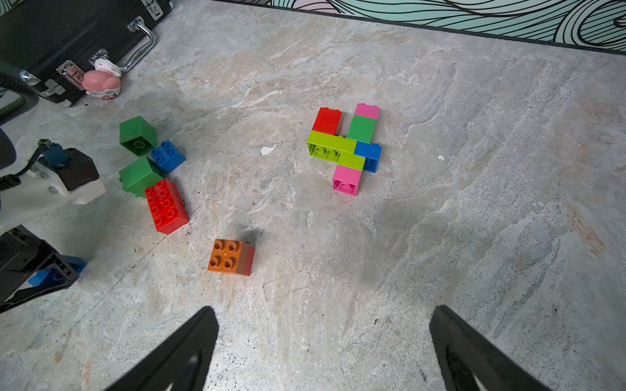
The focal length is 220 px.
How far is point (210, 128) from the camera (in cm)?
34.9
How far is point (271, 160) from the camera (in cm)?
32.1
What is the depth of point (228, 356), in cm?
23.0
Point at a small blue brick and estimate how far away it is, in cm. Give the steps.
Pixel: (166, 155)
Opposite edges: (158, 146), (176, 167)
Size in the image = sqrt((176 - 158)**2 + (167 - 146)**2) = 28 px
Physical size ~ 3.8 cm
Distance = focal length * physical size / size in the image = 220 * 3.8 / 28 = 29.9 cm
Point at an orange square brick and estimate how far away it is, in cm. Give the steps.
Pixel: (233, 253)
Opposite edges: (211, 254), (252, 259)
Size in the image = sqrt((252 - 211)**2 + (259 - 254)**2) = 41 px
Physical size ~ 4.6 cm
Distance = focal length * physical size / size in the image = 220 * 4.6 / 41 = 24.7 cm
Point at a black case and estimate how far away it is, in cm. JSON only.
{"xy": [88, 22], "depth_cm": 38.0}
